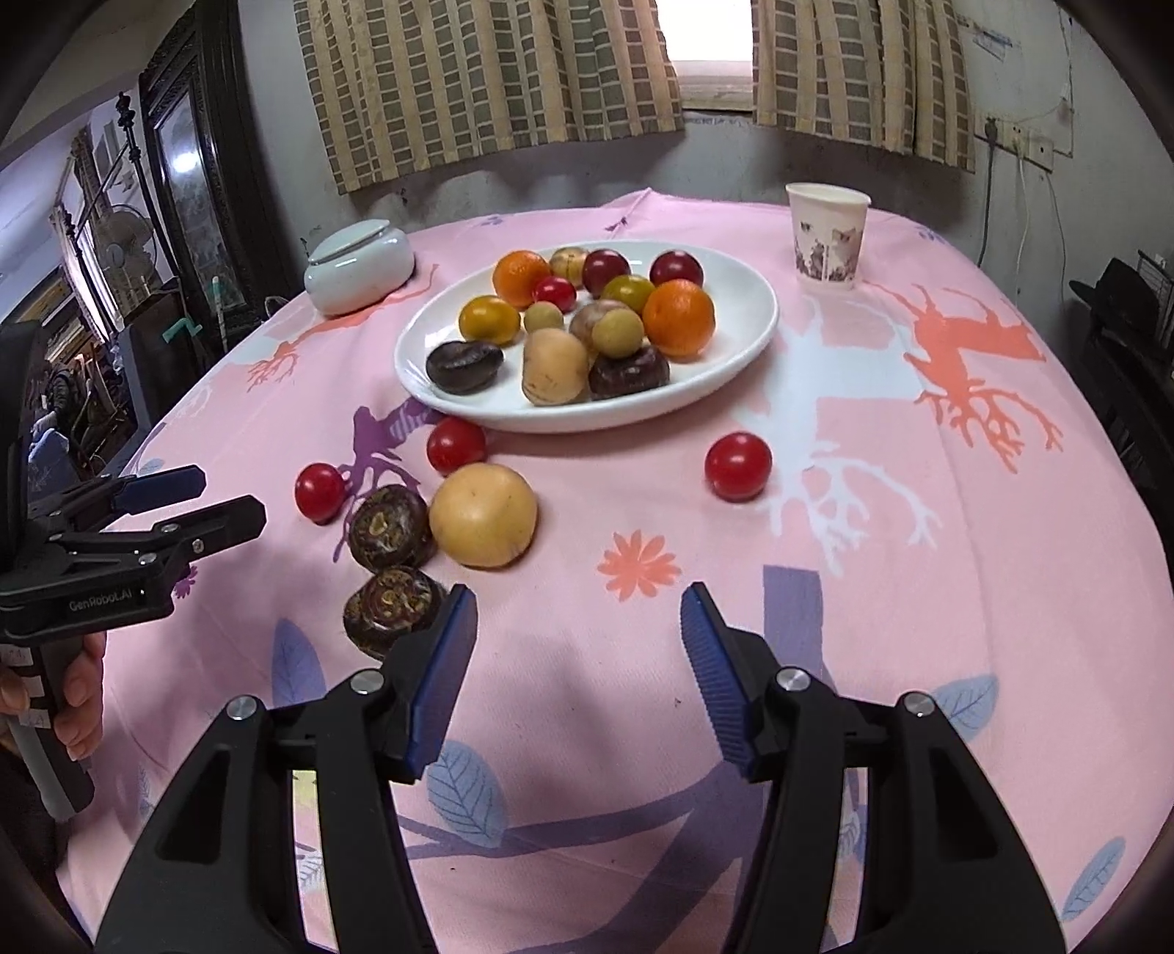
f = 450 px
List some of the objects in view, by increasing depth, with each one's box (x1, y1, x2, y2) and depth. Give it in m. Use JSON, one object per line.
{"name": "yellow potato", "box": [429, 462, 538, 569], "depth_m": 0.175}
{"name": "red cherry tomato", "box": [704, 432, 773, 503], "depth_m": 0.181}
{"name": "red cherry tomato", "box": [294, 463, 348, 524], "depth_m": 0.214}
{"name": "yellow potato", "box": [522, 328, 591, 406], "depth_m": 0.215}
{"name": "red cherry tomato", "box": [426, 417, 487, 476], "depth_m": 0.218}
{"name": "orange tangerine", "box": [641, 280, 716, 359], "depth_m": 0.234}
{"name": "white paper cup", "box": [787, 183, 871, 288], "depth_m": 0.263}
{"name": "yellow cherry tomato", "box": [601, 275, 655, 316], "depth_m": 0.266}
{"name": "white oval plate", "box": [394, 240, 779, 434], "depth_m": 0.276}
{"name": "yellow cherry tomato", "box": [458, 295, 522, 346], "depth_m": 0.283}
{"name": "red cherry tomato", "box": [649, 250, 704, 286], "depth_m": 0.288}
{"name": "red cherry tomato", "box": [533, 276, 577, 314], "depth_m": 0.312}
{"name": "red cherry tomato", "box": [583, 249, 631, 299], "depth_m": 0.313}
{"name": "orange tangerine", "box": [492, 251, 552, 309], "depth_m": 0.318}
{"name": "white ceramic jar", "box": [305, 219, 415, 317], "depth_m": 0.410}

